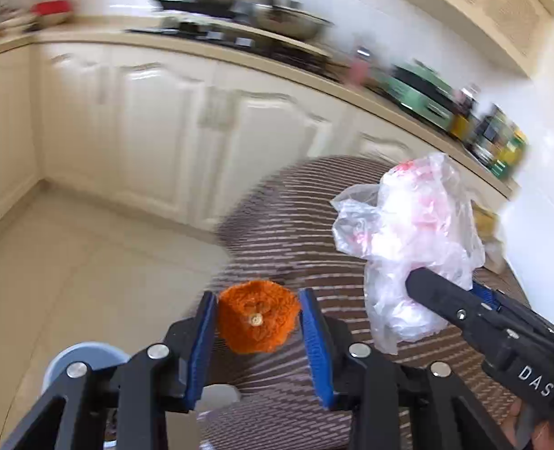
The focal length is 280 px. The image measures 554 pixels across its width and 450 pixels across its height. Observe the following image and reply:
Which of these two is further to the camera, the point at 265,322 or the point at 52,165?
the point at 52,165

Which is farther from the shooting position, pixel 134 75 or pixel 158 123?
pixel 158 123

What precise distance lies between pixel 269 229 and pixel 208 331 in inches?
9.01

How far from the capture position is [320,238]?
0.290 meters

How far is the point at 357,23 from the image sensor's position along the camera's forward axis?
1.006 m

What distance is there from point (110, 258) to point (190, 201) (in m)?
0.399

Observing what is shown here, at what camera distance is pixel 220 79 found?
737 millimetres

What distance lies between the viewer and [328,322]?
0.311 ft

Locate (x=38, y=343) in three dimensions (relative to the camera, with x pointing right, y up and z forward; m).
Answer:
(-0.758, -0.384, 0.578)

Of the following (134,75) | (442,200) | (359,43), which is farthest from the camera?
(359,43)

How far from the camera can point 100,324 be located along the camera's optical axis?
73.9cm

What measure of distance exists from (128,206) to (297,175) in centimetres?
94.3

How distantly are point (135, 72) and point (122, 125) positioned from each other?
8.34 inches

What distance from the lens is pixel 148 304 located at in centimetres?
86.9

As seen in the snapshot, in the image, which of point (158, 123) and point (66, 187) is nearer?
point (158, 123)

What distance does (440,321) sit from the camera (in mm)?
139

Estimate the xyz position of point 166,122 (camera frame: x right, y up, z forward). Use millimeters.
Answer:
(-364, 345, 831)

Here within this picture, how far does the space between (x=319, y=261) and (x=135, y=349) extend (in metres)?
0.763

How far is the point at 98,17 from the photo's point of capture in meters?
0.949

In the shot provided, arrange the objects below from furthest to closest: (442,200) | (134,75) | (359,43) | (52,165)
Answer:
(359,43)
(52,165)
(134,75)
(442,200)

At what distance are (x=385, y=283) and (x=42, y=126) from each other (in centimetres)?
133.2

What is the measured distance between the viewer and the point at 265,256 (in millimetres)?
292

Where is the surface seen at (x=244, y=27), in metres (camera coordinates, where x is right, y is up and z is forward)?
(-0.093, 0.650, 0.738)
